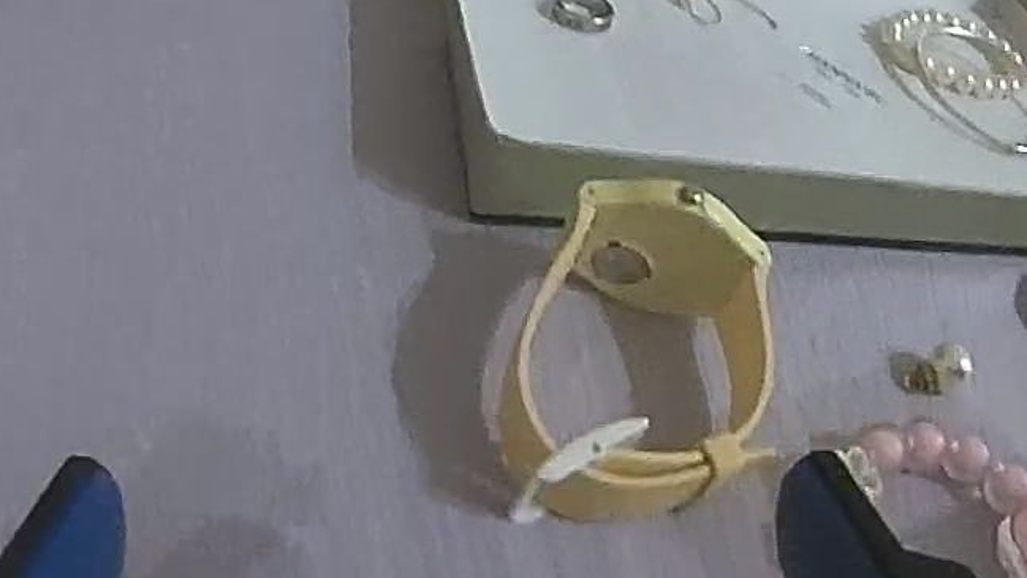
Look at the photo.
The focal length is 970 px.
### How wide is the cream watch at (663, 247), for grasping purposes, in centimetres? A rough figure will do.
approximately 6 centimetres

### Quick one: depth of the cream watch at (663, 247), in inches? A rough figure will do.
approximately 9 inches

